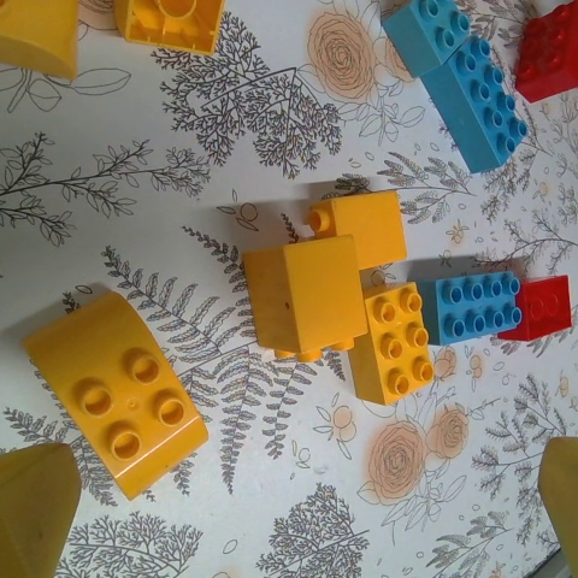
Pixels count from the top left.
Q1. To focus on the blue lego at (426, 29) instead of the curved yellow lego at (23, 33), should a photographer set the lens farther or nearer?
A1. Farther.

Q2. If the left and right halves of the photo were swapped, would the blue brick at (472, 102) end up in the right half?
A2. No.

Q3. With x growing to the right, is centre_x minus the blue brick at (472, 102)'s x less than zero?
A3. Yes.

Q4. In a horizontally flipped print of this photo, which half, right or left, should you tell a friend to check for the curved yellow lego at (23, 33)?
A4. Right.

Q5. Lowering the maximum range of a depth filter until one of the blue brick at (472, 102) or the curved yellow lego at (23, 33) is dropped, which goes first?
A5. The blue brick.

